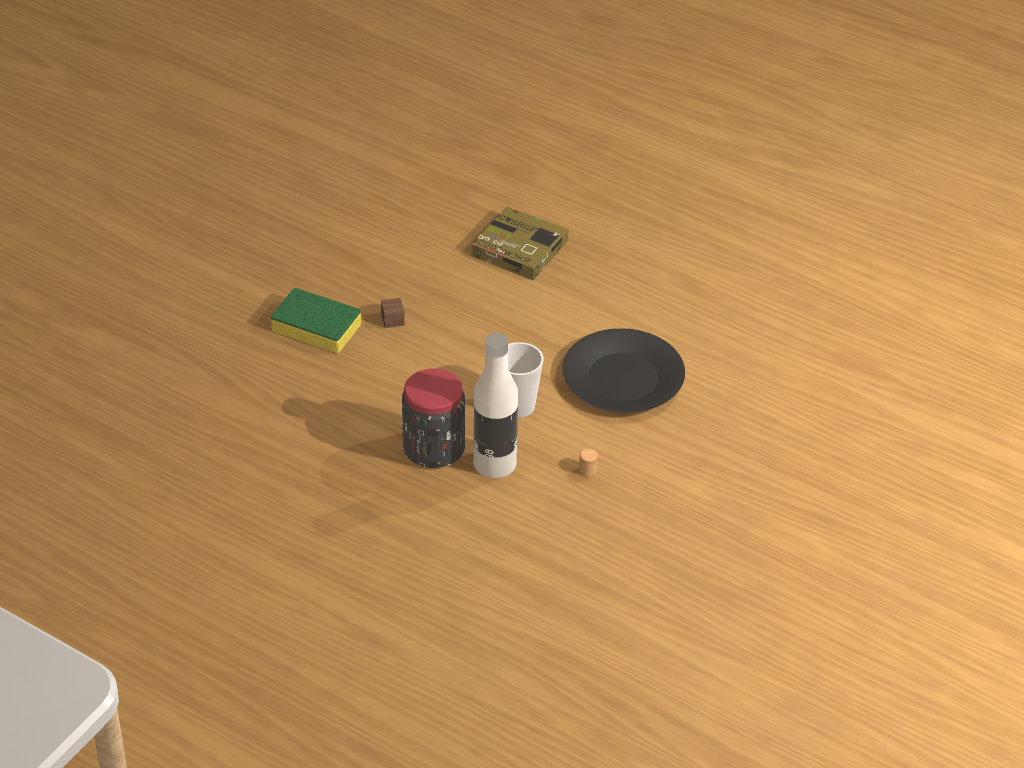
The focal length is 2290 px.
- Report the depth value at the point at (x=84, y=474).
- 10.4 feet.
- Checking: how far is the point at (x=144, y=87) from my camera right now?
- 12.5 feet.
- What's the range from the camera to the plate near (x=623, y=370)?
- 10.9 feet.
